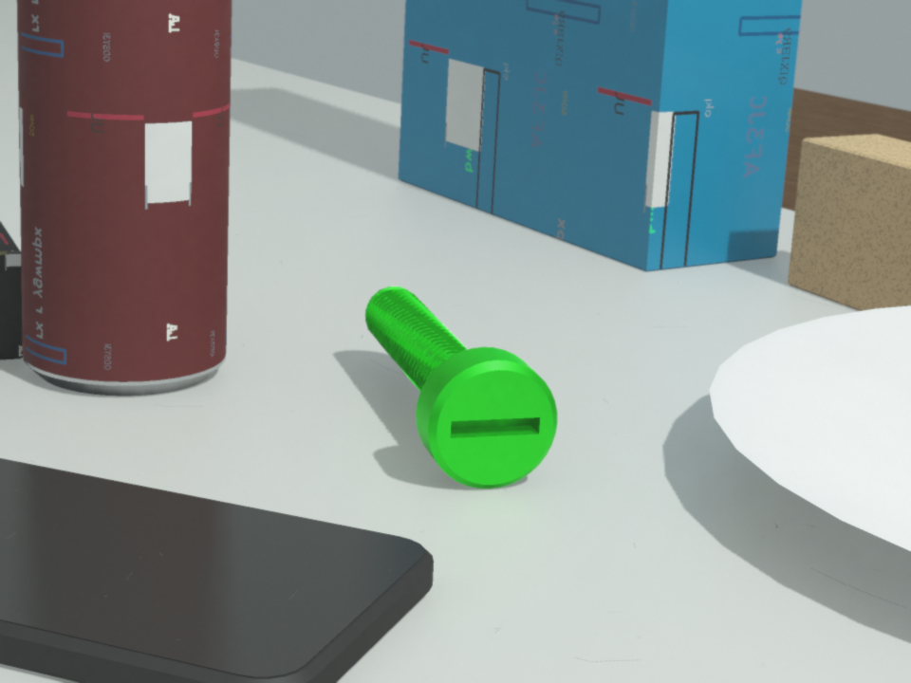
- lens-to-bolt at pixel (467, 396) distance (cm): 40.7
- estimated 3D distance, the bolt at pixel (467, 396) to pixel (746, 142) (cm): 25.8
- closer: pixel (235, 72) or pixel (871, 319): pixel (871, 319)
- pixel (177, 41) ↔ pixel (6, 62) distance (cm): 61.2
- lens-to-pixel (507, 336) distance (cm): 53.9
